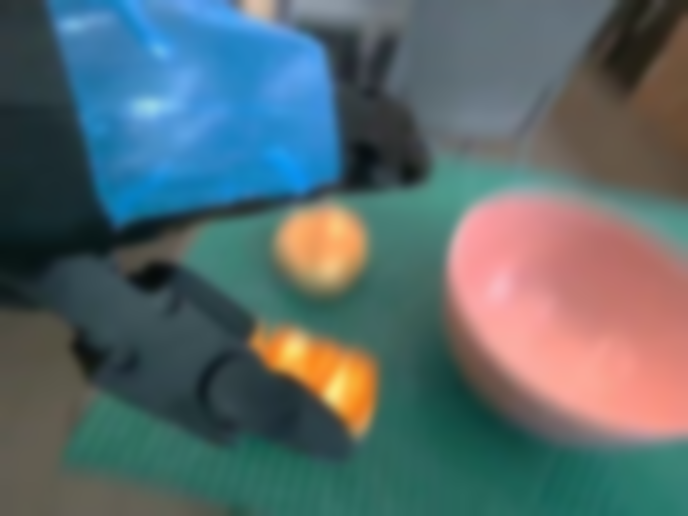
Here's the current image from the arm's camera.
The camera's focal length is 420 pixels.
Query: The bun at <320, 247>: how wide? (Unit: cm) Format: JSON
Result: {"estimate_cm": 7.9}
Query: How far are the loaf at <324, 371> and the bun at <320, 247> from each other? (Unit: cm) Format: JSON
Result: {"estimate_cm": 10.5}
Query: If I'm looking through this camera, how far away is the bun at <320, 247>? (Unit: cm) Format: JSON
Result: {"estimate_cm": 33.1}
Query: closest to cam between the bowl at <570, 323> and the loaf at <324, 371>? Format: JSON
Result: {"estimate": "loaf"}
